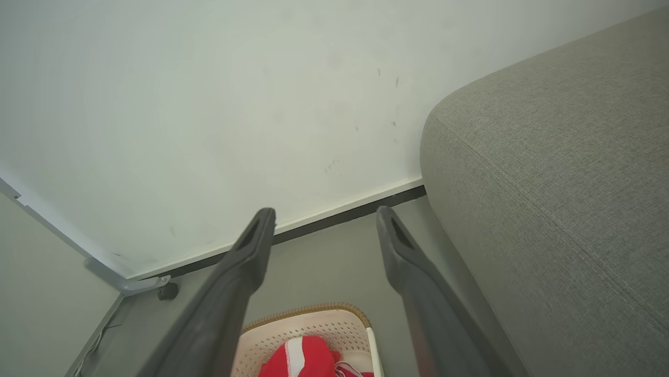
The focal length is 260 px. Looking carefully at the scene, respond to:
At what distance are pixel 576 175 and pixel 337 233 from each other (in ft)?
2.011

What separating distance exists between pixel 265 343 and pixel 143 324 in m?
0.582

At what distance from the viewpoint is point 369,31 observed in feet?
1.657

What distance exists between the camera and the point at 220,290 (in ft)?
0.241

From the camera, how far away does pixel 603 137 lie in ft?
0.742

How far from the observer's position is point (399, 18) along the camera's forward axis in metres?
0.492

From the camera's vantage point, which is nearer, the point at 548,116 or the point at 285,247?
the point at 548,116

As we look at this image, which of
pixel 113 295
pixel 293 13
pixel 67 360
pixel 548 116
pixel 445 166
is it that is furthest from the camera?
pixel 113 295

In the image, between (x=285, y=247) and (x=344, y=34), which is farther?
(x=285, y=247)

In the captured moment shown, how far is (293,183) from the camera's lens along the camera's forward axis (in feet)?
2.341

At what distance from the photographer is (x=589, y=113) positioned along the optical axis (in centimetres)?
25.2

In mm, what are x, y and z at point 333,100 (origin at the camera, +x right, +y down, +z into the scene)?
(-1, -254, 585)

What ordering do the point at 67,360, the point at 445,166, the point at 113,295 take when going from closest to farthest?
1. the point at 445,166
2. the point at 67,360
3. the point at 113,295

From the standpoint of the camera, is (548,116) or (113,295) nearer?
(548,116)

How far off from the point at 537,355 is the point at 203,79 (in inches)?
28.78

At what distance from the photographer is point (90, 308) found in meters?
0.756

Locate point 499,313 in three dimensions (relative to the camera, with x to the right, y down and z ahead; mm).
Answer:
(219, 138, 328)

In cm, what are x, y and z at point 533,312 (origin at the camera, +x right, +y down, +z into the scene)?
(19.6, 10.1, 24.0)

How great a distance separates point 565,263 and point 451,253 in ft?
1.282

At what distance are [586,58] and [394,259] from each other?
1.490ft

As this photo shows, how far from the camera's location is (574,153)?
0.766 feet

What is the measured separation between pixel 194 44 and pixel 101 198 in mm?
546

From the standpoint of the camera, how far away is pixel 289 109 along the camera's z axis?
59.4 cm
